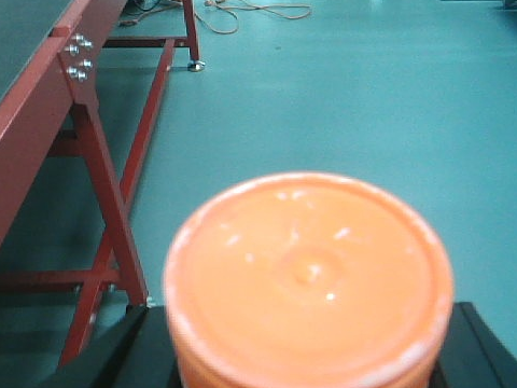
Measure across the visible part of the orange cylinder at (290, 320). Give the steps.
Real size ≈ 4.6 cm
Edge pixels: (167, 320), (448, 320)
Size in the image = 448 - 167 = 281 px
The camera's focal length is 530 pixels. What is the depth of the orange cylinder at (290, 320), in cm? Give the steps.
Distance from the camera = focal length * real size / size in the image = 530 * 4.6 / 281 = 8.7 cm
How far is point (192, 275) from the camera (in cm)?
9.5
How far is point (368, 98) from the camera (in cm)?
220.1
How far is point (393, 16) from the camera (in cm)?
280.0
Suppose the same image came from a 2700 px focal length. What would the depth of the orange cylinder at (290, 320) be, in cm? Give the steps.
Distance from the camera = focal length * real size / size in the image = 2700 * 4.6 / 281 = 44.2 cm
